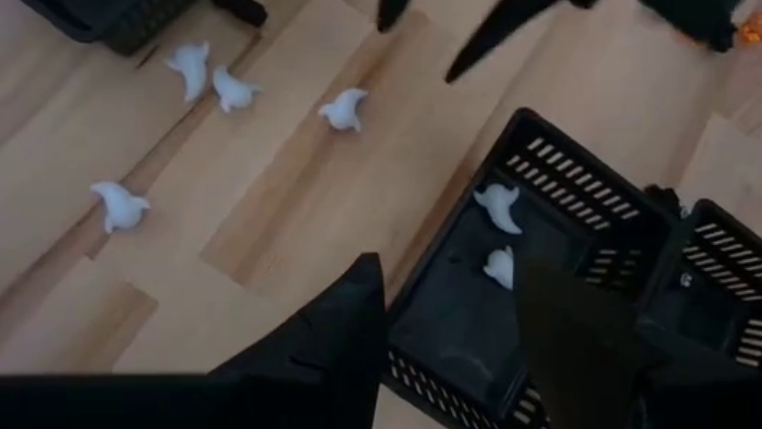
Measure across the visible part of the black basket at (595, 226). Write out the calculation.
Actual size ≈ 15.7 cm
Edges: (442, 421), (606, 168)
Size in pixels = √((606 - 442)² + (421 - 168)²) = 302 px
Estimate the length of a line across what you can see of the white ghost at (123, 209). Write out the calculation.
Actual size ≈ 2.6 cm
Edges: (115, 182), (130, 228)
Size in pixels = √((130 - 115)² + (228 - 182)²) = 48 px
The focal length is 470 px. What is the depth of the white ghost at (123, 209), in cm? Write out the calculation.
Depth = focal length · actual size / size in pixels = 470 · 2.6 / 48 = 25.5 cm
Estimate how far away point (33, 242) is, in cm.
23.6
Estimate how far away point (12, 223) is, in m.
0.23
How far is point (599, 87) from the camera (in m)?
0.33
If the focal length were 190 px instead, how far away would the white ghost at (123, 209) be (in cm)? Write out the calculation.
Depth = focal length · actual size / size in pixels = 190 · 2.6 / 48 = 10.3 cm
